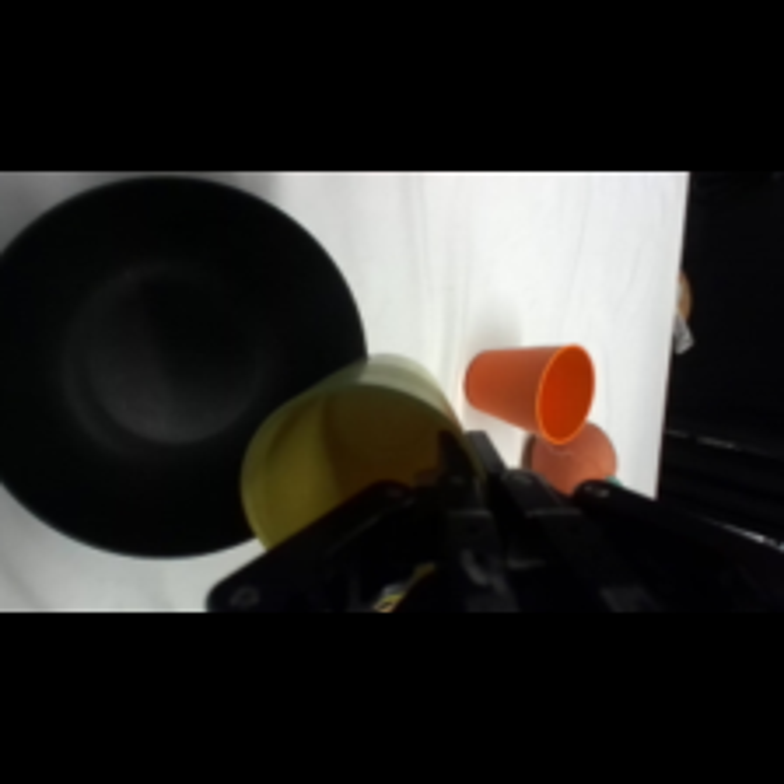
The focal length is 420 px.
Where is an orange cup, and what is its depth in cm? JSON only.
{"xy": [526, 400], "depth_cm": 34.0}
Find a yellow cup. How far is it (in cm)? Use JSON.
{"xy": [376, 421], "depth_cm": 20.5}
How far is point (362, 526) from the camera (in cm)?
10.0
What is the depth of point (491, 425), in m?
0.423
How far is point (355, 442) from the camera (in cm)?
20.6
